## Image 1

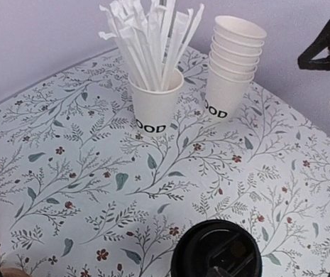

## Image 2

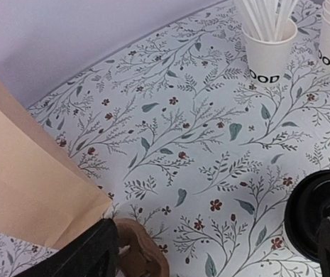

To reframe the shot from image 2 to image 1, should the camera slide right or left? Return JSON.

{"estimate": "right"}

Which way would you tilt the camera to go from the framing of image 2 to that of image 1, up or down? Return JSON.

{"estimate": "up"}

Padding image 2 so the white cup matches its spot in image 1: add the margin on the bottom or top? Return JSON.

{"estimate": "top"}

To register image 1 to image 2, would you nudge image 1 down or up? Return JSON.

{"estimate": "up"}

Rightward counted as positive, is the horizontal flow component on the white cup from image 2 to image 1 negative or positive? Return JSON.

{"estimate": "negative"}

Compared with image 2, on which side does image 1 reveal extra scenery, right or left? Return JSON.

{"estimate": "right"}

